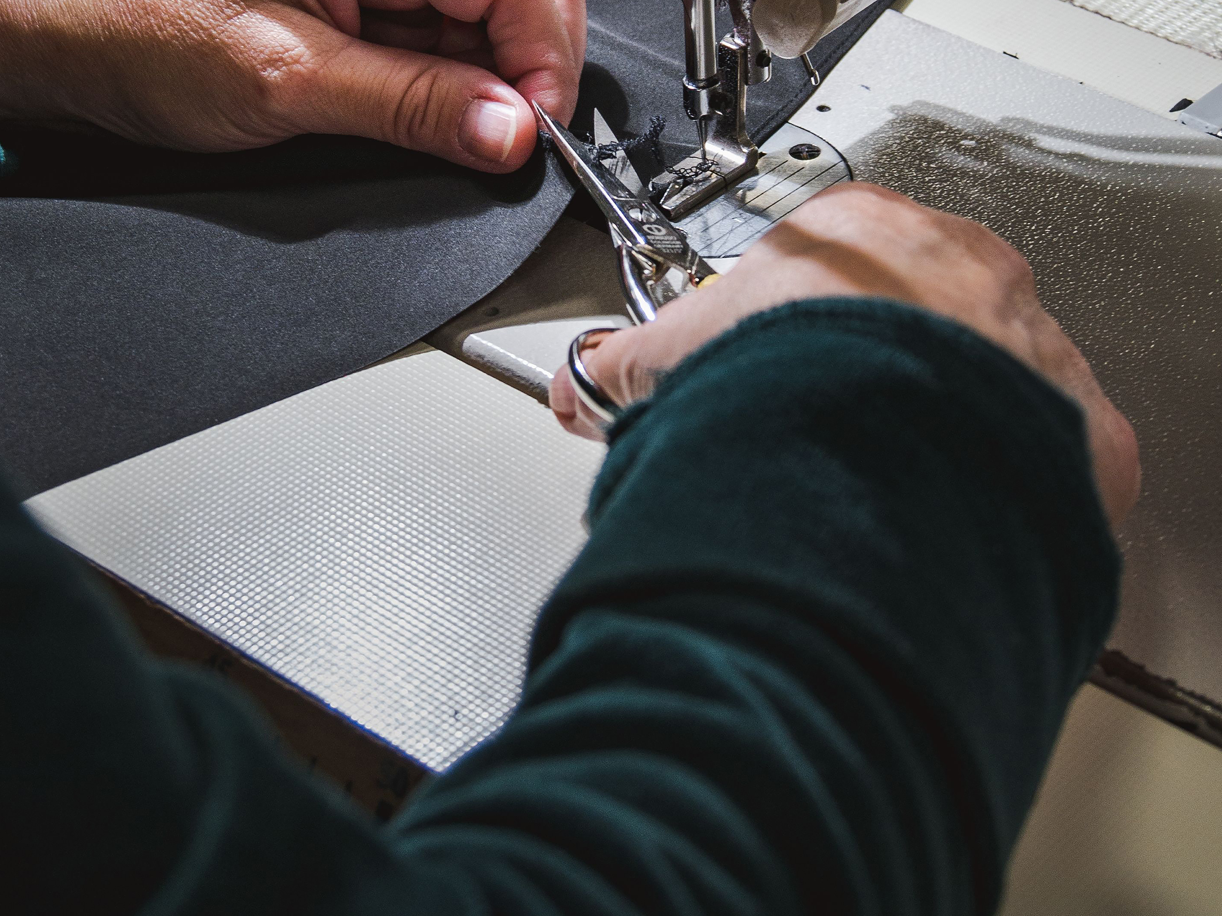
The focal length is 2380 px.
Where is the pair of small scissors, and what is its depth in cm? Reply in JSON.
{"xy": [633, 243], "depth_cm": 61.6}
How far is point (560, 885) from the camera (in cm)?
38.5
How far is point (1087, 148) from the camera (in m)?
0.665
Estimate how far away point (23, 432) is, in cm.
59.8
